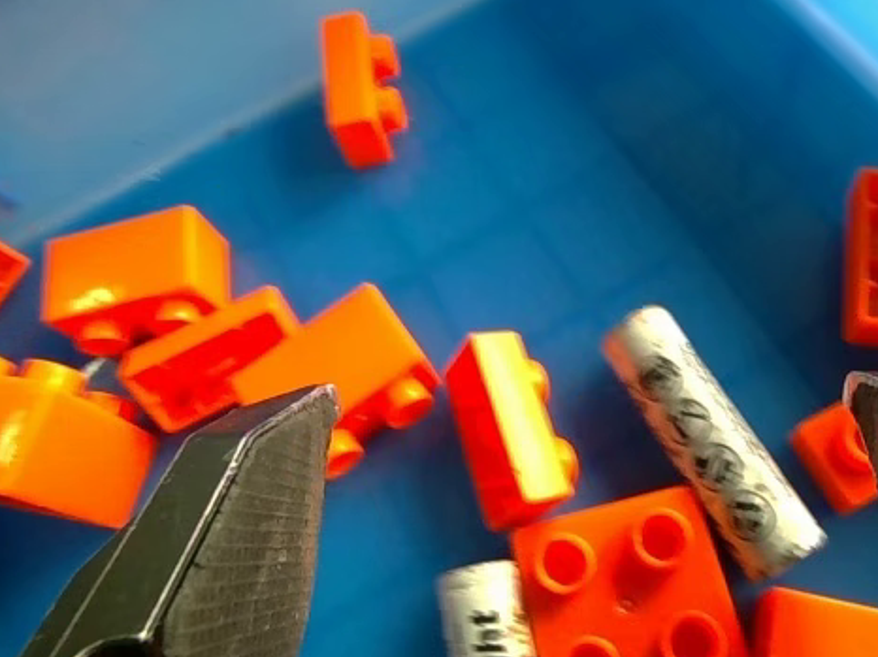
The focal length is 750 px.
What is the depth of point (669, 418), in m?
0.12
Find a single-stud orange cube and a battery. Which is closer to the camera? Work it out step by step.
Single-stud orange cube: pixel (127, 281), depth ≈ 14.2 cm
Battery: pixel (758, 512), depth ≈ 11.3 cm
Depths: 11.3 < 14.2
Closer to the camera: battery
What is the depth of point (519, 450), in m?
0.12
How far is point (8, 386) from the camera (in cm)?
11.9
